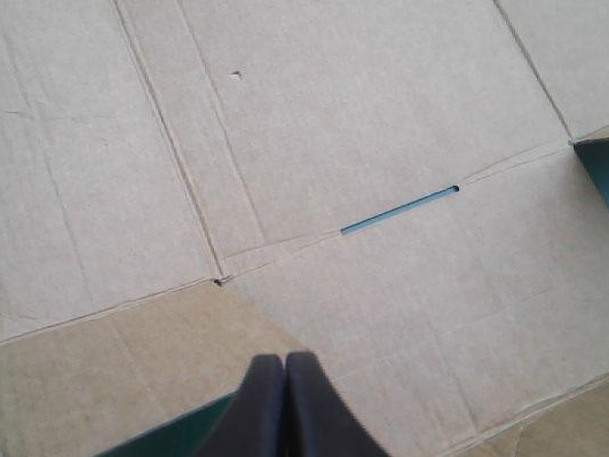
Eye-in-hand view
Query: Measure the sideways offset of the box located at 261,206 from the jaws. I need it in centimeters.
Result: left 0.8
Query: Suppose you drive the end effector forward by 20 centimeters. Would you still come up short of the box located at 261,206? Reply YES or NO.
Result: NO
